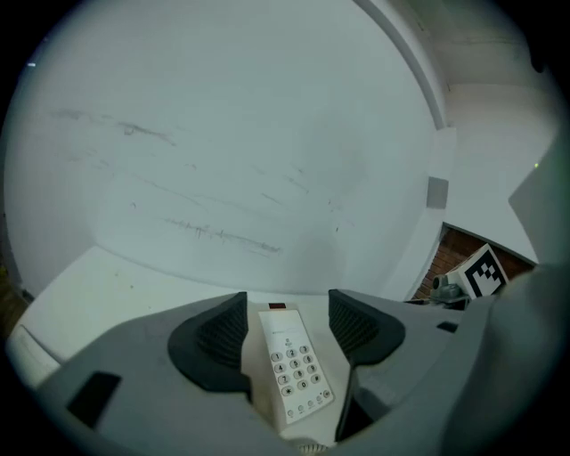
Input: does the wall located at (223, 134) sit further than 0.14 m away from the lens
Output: yes
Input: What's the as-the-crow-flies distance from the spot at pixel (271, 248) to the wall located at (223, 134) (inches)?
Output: 11.1 in
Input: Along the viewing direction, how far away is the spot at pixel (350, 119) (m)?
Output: 0.303 m
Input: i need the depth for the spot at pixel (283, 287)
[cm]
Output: 40.5 cm
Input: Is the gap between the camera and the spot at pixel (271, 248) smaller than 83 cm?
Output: yes
